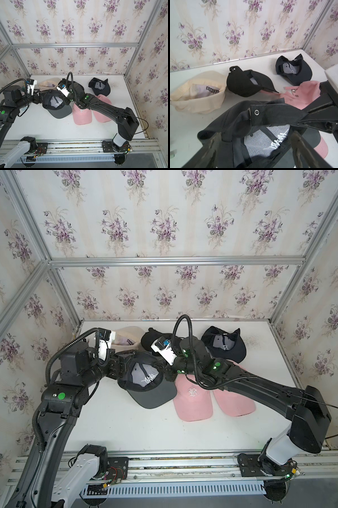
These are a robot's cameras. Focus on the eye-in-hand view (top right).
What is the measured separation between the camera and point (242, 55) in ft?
2.240

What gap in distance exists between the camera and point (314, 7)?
641 millimetres

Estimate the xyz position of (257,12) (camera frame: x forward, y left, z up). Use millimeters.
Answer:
(527, -23, 379)

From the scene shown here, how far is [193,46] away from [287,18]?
605 mm

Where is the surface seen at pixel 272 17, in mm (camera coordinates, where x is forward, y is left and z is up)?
(585, -117, 390)

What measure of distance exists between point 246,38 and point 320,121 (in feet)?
1.925

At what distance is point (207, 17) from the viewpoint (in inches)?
17.58

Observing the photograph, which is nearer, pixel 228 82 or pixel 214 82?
pixel 228 82

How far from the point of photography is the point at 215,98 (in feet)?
1.170

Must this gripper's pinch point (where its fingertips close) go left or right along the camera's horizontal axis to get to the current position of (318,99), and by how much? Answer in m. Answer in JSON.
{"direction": "right", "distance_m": 0.114}

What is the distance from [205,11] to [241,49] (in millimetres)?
267

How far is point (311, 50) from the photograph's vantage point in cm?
85.4

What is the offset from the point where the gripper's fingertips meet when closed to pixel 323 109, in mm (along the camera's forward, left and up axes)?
(57, -112, 9)

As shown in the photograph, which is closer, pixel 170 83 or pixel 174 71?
pixel 170 83

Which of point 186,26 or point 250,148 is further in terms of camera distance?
point 186,26

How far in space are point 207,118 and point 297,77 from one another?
0.531m

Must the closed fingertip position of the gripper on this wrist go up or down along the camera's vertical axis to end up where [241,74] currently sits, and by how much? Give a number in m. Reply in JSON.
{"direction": "up", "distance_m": 0.087}

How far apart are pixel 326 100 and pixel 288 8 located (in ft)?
2.097

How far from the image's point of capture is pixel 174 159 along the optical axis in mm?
318

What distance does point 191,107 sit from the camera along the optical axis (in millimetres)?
342

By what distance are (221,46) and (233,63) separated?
0.115 m

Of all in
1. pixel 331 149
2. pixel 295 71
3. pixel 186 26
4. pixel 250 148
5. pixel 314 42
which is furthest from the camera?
pixel 314 42

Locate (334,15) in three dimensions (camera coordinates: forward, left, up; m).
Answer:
(0.642, -0.572, 0.452)

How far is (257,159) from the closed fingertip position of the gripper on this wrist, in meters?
0.148

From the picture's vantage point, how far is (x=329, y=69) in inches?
4.30

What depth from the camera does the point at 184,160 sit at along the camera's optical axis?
0.319 meters

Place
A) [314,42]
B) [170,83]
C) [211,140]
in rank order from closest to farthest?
[211,140] → [170,83] → [314,42]
